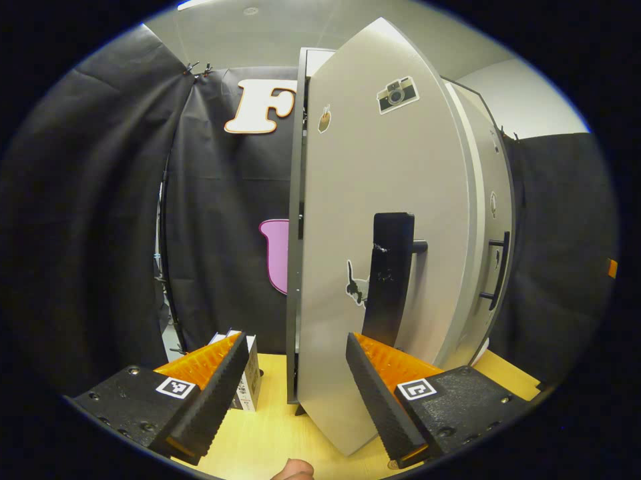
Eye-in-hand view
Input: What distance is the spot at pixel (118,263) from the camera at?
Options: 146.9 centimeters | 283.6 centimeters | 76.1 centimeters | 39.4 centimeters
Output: 39.4 centimeters
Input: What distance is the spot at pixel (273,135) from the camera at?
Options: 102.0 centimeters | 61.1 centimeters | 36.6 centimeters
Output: 61.1 centimeters
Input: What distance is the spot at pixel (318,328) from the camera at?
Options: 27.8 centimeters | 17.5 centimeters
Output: 27.8 centimeters
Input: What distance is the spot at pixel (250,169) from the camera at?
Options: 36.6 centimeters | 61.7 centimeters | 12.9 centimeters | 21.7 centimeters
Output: 61.7 centimeters
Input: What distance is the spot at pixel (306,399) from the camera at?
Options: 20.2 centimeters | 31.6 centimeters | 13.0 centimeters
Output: 31.6 centimeters
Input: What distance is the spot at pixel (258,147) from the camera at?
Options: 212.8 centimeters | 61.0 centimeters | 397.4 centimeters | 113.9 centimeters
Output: 61.0 centimeters
